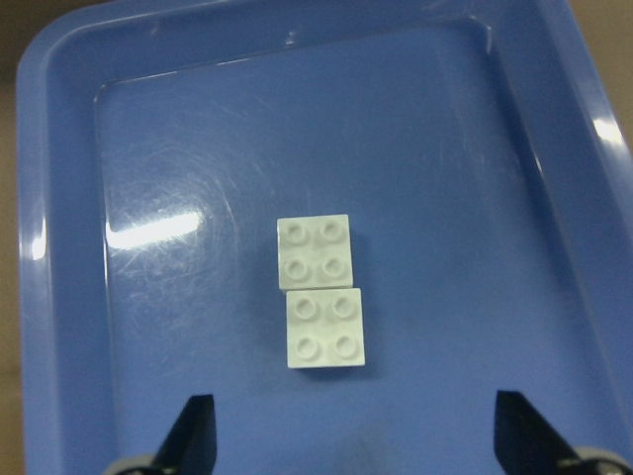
**Question:** How much approach distance remains between the fingertips and the tray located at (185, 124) in inches? Number only.
**Answer:** 3.7

**Question:** the move, not forward, that aims the claw at the tray in inches? Number only. Positive means left and down.
**Answer:** 3.2, -4.2

